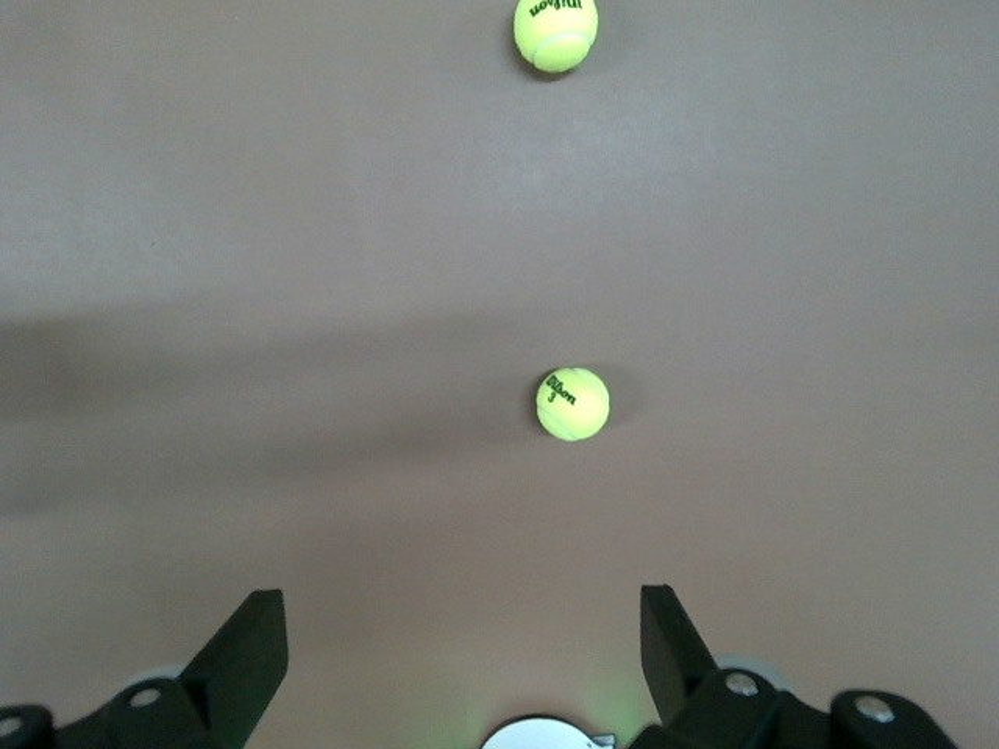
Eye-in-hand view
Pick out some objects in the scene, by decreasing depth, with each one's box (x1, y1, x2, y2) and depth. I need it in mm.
1. yellow tennis ball: [535, 368, 610, 442], 541 mm
2. yellow tennis ball: [514, 0, 598, 73], 474 mm

